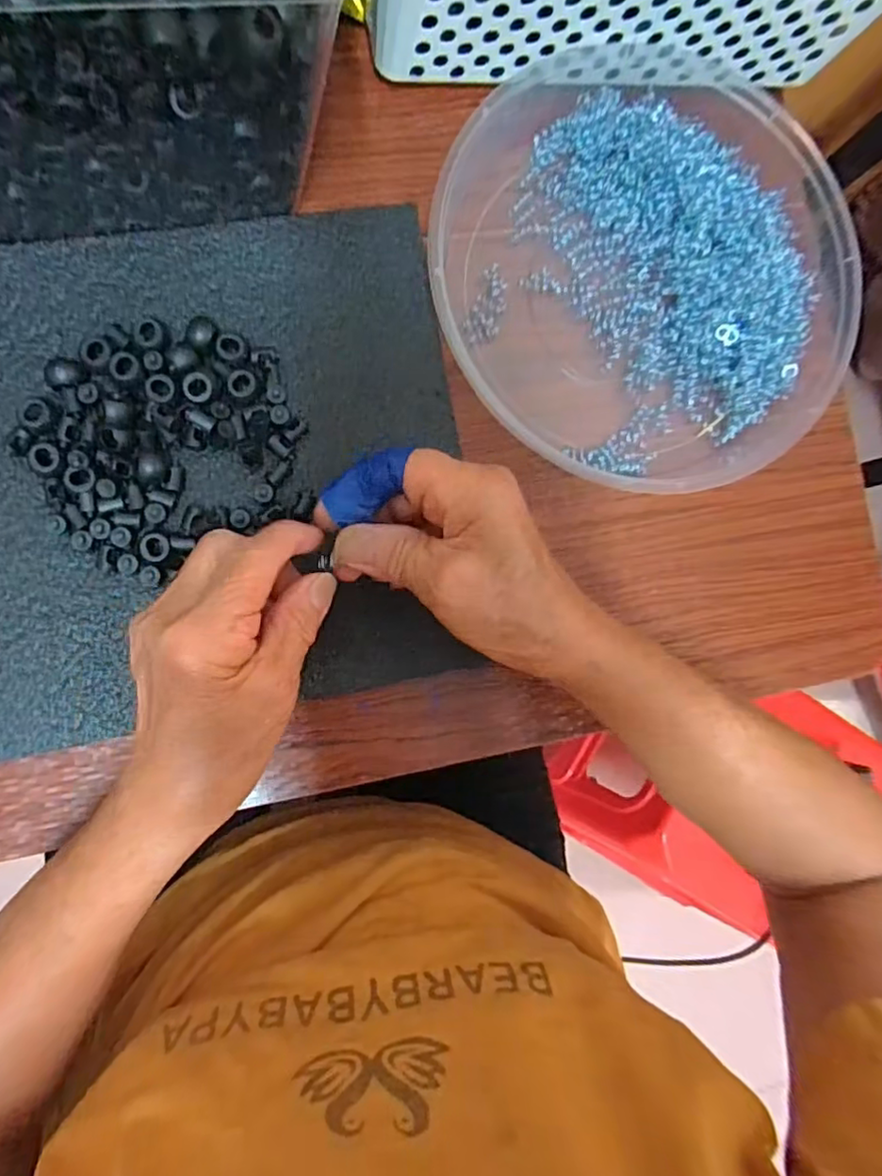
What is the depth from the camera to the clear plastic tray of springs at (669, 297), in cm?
32.9
